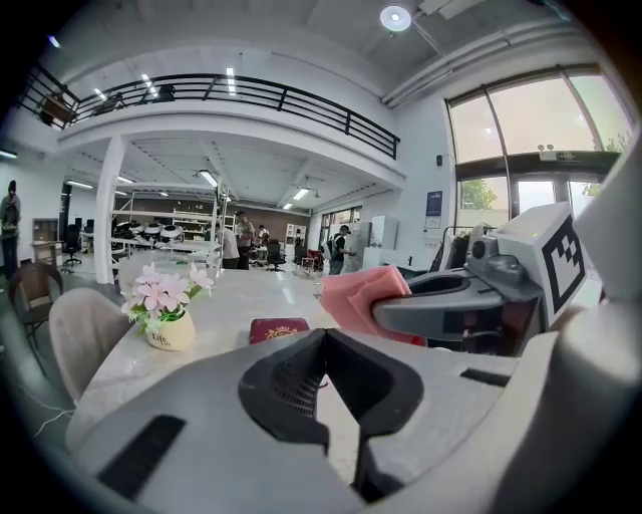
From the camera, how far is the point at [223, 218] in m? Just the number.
2.32
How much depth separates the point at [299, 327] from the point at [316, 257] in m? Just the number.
4.47
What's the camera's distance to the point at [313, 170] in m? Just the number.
3.26
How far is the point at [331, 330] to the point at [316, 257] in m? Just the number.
4.77
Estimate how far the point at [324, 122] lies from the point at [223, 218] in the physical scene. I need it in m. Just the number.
2.48
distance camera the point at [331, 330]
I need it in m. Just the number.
0.10
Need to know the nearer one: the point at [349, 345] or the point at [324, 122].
point at [349, 345]
